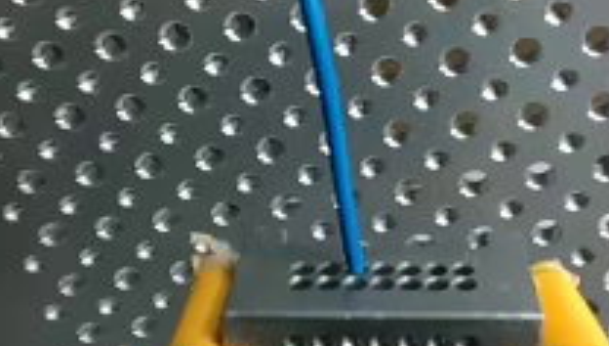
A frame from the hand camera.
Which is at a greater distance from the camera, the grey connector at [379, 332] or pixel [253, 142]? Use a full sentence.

Of the pair the grey connector at [379, 332] and pixel [253, 142], the one farther out is pixel [253, 142].

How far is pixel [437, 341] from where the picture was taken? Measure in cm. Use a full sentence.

The range from the camera to pixel [437, 341] is 11.4 cm.

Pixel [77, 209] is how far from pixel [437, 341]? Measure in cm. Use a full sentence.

The direct distance between pixel [437, 341] and pixel [77, 209] works out to 20.6 cm.

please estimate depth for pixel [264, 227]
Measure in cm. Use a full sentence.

From the look of it, pixel [264, 227] is 28.7 cm from the camera.

